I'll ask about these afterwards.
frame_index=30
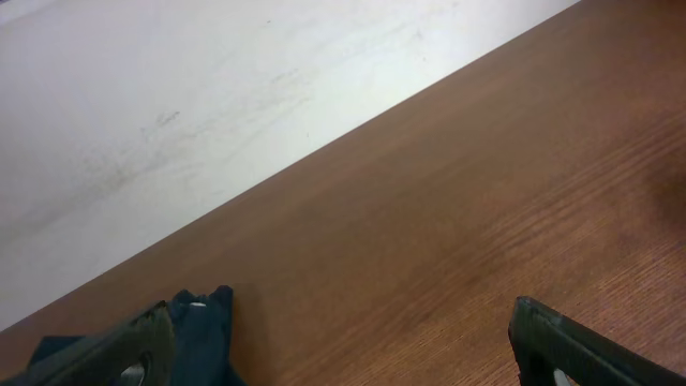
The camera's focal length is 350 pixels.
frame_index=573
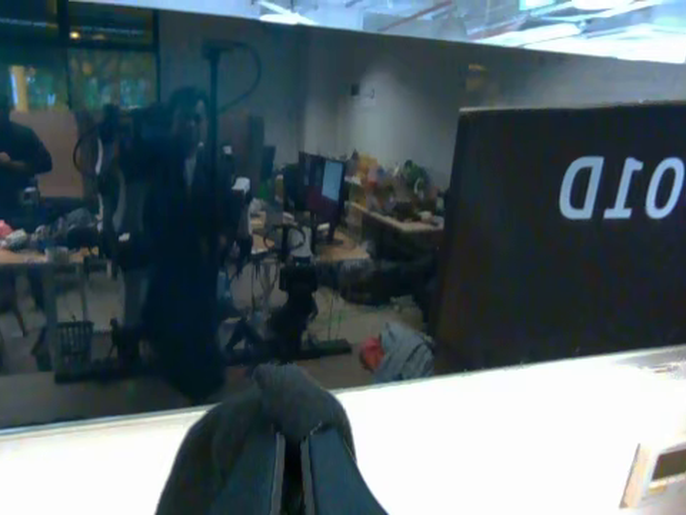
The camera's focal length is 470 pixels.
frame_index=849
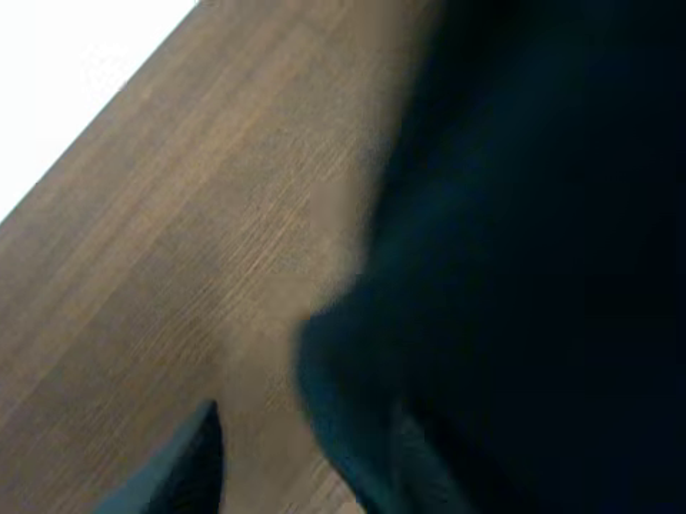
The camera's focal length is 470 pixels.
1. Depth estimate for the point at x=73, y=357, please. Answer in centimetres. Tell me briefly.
Close to 39.7 cm.
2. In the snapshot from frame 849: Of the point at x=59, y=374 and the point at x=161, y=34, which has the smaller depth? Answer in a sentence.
The point at x=59, y=374 is closer.
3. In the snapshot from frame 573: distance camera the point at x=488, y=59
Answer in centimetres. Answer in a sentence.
Its depth is about 58.4 cm.
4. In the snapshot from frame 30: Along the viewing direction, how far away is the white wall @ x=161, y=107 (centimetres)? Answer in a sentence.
The white wall @ x=161, y=107 sits about 53.1 cm away.
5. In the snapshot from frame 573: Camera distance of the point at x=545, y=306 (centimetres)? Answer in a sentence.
The depth is 68.3 cm.
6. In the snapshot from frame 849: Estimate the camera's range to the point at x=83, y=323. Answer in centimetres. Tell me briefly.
40.5 cm, roughly.
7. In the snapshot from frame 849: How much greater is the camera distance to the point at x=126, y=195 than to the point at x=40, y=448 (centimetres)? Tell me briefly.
About 5.8 cm.
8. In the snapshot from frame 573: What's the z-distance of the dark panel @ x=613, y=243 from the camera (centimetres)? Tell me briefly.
69.6 cm or so.
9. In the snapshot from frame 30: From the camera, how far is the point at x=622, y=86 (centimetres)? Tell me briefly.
Looks like 43.0 cm.
